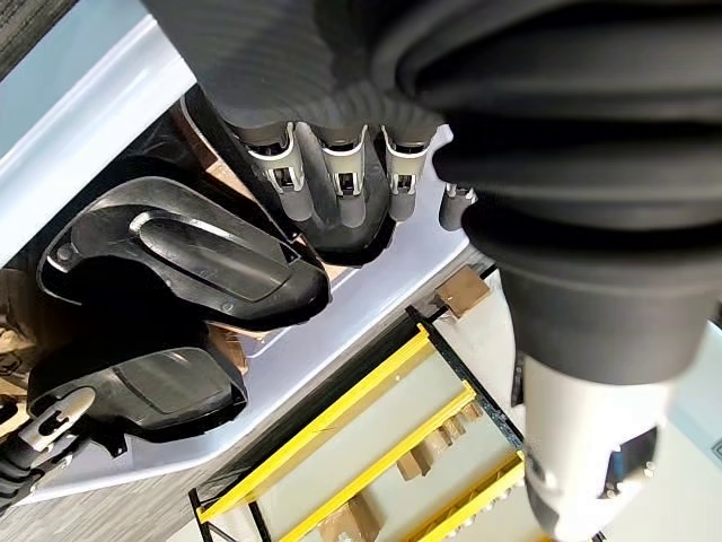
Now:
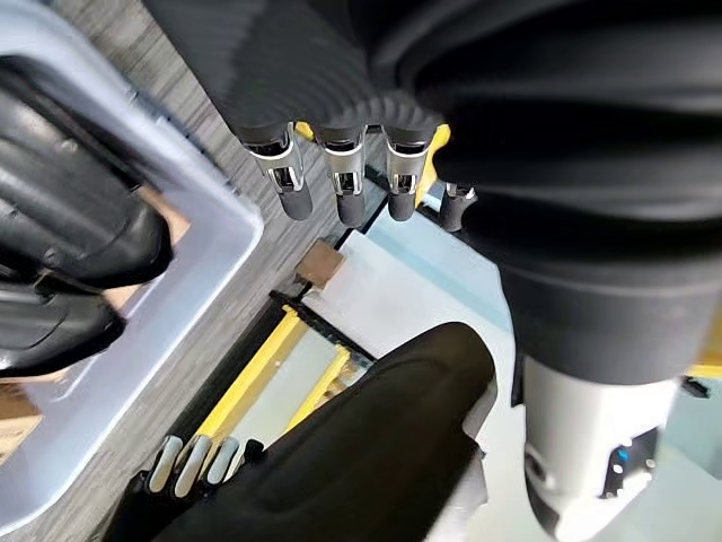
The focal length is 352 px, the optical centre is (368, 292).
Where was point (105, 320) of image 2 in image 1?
[313, 293]
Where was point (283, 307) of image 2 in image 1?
[417, 325]
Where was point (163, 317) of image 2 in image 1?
[352, 306]
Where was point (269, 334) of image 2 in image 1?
[396, 348]
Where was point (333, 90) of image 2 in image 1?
on the gripper
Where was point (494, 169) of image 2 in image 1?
on the gripper
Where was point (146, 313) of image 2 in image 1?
[339, 298]
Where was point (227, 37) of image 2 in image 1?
on the gripper
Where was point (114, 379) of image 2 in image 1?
[299, 352]
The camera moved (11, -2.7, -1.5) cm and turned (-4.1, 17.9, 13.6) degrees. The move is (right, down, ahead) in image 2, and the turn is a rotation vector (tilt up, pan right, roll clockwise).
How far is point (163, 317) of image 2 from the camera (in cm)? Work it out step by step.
In image 1: (352, 306)
Lens distortion: small
With the camera's turn undone = (352, 306) rotated by (4.1, -17.9, -13.6) degrees = (239, 298)
Disparity in x = 239 - 163 = 76 px
Pixels from centre = 239 - 368 = -129 px
Depth = (focal length * move right - pixels from centre * move ahead) / disparity = (352 * 11 - (-129) * (-1.5)) / 76 = (3872 - 193.5) / 76 = 3678.5 / 76 = 48.4 cm
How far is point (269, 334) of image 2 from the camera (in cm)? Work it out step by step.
In image 1: (396, 348)
Lens distortion: small
With the camera's turn undone = (396, 348) rotated by (4.1, -17.9, -13.6) degrees = (295, 328)
Disparity in x = 295 - 269 = 26 px
Pixels from centre = 295 - 368 = -73 px
Depth = (focal length * move right - pixels from centre * move ahead) / disparity = (352 * 11 - (-73) * (-1.5)) / 26 = (3872 - 109.5) / 26 = 3762.5 / 26 = 144.7 cm
